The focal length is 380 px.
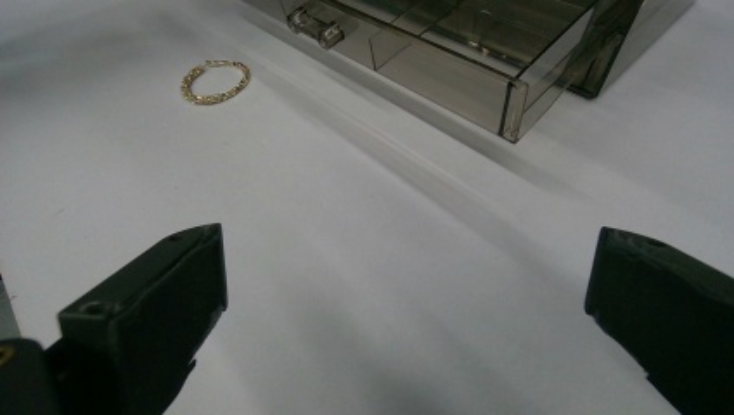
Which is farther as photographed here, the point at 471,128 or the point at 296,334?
the point at 471,128

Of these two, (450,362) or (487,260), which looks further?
(487,260)

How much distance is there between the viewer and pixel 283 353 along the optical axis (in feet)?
0.462

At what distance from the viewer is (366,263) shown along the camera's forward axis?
0.159 metres

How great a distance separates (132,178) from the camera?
202 mm

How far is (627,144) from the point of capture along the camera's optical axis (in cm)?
17.9

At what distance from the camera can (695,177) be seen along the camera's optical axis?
16.4 centimetres

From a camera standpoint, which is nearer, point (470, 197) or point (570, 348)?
point (570, 348)

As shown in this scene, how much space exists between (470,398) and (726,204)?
0.134 metres

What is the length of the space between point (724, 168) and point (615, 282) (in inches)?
5.71

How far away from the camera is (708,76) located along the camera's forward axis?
19.9 cm

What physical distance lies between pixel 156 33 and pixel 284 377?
28.4 centimetres

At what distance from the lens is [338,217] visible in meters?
0.174

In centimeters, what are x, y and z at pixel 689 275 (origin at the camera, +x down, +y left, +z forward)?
(1.1, -5.2, 6.0)

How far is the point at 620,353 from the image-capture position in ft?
0.418

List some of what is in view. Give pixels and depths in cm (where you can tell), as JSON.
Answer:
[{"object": "bracelet", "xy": [215, 80]}, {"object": "box", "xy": [483, 70], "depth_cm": 13.7}]

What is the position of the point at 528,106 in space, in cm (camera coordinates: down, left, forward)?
(-4.0, -6.4, 14.9)

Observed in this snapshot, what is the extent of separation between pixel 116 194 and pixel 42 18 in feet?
0.857
